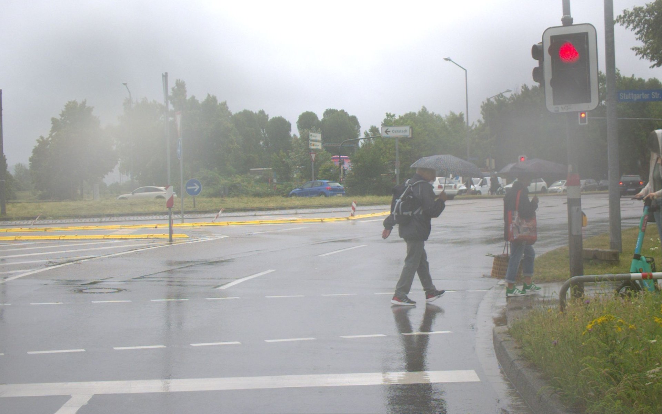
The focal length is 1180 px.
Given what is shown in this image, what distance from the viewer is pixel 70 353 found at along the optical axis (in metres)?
10.1

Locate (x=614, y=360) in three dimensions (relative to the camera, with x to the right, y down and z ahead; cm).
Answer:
(163, 89, 674)

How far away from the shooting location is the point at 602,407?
260 inches

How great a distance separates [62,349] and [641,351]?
5.34 m

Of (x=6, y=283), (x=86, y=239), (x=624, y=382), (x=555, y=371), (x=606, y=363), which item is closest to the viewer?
(x=624, y=382)

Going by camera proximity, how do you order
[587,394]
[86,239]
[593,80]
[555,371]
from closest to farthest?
1. [587,394]
2. [555,371]
3. [593,80]
4. [86,239]

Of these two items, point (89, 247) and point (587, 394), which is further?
point (89, 247)

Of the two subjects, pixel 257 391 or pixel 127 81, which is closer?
pixel 257 391

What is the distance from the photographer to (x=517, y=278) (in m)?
14.7

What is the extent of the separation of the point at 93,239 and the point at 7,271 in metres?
8.51

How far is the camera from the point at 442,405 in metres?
13.6

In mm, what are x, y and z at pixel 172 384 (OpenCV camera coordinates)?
(-1160, 1335, 8770)

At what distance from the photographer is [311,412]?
7.64 metres

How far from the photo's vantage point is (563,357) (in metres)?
7.32

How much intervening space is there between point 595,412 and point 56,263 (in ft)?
49.6

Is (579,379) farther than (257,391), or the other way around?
(257,391)

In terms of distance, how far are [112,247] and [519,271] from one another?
11708 millimetres

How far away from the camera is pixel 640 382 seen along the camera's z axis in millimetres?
6665

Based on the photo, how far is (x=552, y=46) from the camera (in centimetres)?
1365

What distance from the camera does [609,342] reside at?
22.1 ft

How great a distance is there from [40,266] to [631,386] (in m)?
14.5

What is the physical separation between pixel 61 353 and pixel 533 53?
670cm

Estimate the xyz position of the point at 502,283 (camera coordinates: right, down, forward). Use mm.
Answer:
(2175, 1000, 14815)
